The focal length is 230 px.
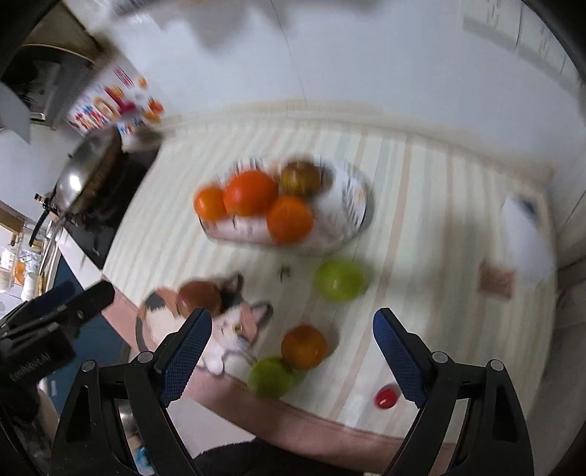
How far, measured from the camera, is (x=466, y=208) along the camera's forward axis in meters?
0.279

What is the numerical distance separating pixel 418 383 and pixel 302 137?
1.438 ft

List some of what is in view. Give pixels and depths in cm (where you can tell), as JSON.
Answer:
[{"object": "white patterned bowl", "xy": [352, 194], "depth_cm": 32.0}, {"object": "white cloth", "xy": [524, 234]}, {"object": "small red fruit", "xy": [385, 397], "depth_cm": 21.2}, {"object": "reddish-brown apple", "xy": [200, 297], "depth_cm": 28.8}, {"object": "brownish apple", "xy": [301, 178], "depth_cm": 29.9}, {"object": "steel wok", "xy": [82, 179]}]

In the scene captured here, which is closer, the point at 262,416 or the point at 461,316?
the point at 461,316

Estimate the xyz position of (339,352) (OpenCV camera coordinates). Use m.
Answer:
(0.062, 0.134, 0.267)

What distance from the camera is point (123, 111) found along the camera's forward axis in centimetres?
49.5

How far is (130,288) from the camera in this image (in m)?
0.400

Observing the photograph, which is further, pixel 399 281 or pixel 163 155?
pixel 163 155

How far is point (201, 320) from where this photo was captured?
3.90 inches

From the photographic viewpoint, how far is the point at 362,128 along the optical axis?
37.6 cm

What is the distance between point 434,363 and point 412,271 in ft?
0.791

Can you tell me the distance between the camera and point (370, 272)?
292 mm

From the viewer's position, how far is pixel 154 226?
437mm

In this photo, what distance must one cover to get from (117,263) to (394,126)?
68.0 centimetres

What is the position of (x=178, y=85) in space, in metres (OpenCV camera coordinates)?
(-0.268, -0.387, 0.383)

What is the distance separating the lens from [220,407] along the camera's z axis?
27.4 centimetres

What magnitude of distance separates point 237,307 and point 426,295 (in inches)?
10.64
